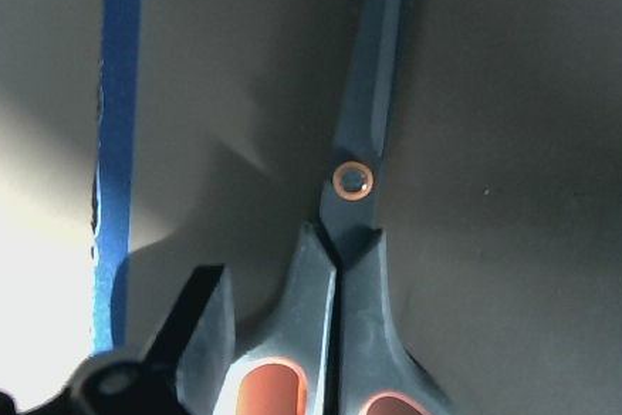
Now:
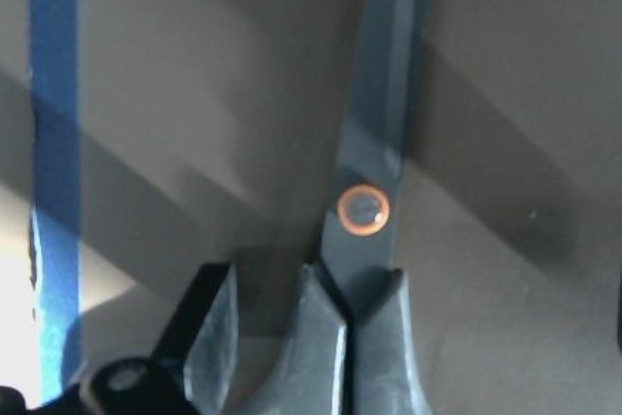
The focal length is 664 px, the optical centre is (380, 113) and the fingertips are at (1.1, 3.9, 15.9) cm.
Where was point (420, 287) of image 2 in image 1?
[396, 241]
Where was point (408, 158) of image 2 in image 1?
[389, 141]
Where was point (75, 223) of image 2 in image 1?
[129, 181]
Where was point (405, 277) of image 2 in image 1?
[384, 235]
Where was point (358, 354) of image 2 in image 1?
[345, 293]
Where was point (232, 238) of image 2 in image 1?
[250, 197]
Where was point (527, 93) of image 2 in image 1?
[485, 95]
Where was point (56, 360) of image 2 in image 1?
[107, 289]
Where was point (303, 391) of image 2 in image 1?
[300, 320]
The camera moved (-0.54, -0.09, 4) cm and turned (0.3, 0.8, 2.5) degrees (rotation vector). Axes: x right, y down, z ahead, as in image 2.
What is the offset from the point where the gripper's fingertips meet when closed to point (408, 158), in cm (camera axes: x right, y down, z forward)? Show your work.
In image 1: (389, 141)
Lens distortion: small
Corrected for the turn = (389, 141) rotated by (-0.3, -0.8, -2.5) degrees = (381, 144)
Parallax in x = 381 - 408 = -27 px
Pixels from centre = 381 - 380 = 1 px
Depth = (focal length · move right - pixels from centre · move ahead) / parallax = (664 · (-0.54) - 1 · 4) / (-27) = (-358.56 - 4) / (-27) = -362.56 / (-27) = 13.4 cm
Right of the camera = (x - centre x) · depth / focal length = (408 - 380) · 13.4 / 664 = 0.6 cm
Down from the camera = (y - centre y) · depth / focal length = (158 - 113) · 13.4 / 664 = 0.9 cm
From the fingertips = (right, down, depth) - fingertips = (0.6, 0.9, 13.4) - (1.1, 3.9, 15.9) = (-0.5, -3.0, -2.5) cm
Would closing now pinch that exact spot? no
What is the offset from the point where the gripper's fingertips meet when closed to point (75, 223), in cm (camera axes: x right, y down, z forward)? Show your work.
In image 1: (129, 181)
Lens distortion: small
Corrected for the turn = (129, 181) rotated by (-0.3, -0.8, -2.5) degrees = (122, 196)
Parallax in x = 122 - 75 = 47 px
Pixels from centre = 122 - 380 = -258 px
Depth = (focal length · move right - pixels from centre · move ahead) / parallax = (664 · (-0.54) - (-258) · 4) / 47 = (-358.56 - (-1032)) / 47 = 673.44 / 47 = 14.3 cm
Right of the camera = (x - centre x) · depth / focal length = (75 - 380) · 14.3 / 664 = -6.6 cm
Down from the camera = (y - centre y) · depth / focal length = (223 - 113) · 14.3 / 664 = 2.4 cm
From the fingertips = (right, down, depth) - fingertips = (-6.6, 2.4, 14.3) - (1.1, 3.9, 15.9) = (-7.7, -1.5, -1.6) cm
Would closing now pinch that exact spot? no
